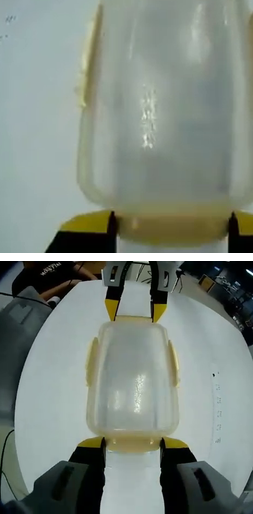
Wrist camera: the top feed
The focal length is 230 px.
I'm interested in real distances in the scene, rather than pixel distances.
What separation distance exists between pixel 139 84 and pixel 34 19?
0.25 metres

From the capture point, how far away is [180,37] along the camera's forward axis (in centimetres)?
18.7

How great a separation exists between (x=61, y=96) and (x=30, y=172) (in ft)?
0.33

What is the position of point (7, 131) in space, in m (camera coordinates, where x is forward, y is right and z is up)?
(0.282, -0.163, -0.010)

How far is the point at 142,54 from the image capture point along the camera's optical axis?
19.2 centimetres

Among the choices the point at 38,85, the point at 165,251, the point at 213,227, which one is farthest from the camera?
the point at 38,85

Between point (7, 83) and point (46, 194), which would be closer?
point (46, 194)

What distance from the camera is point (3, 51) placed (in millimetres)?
320

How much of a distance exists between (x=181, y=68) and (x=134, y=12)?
2.76 inches

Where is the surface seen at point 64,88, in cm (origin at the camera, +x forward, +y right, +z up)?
(27.1, -7.6, 4.4)

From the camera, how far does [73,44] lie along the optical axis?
28.4cm

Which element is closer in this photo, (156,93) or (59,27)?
(156,93)

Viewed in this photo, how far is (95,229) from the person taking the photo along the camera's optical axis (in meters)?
0.10

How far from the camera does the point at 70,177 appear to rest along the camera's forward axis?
0.25 metres

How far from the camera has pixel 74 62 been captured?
0.28 metres

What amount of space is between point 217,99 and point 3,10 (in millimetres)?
409

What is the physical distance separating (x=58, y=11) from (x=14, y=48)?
88 millimetres

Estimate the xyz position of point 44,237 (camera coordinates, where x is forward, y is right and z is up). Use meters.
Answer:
(0.240, -0.103, -0.131)

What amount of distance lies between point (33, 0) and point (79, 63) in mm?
184

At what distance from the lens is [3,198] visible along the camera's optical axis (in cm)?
26.4

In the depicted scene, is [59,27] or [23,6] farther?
[23,6]

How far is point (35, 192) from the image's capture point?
9.98 inches

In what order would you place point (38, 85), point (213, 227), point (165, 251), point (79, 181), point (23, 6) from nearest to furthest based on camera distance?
1. point (213, 227)
2. point (165, 251)
3. point (79, 181)
4. point (38, 85)
5. point (23, 6)
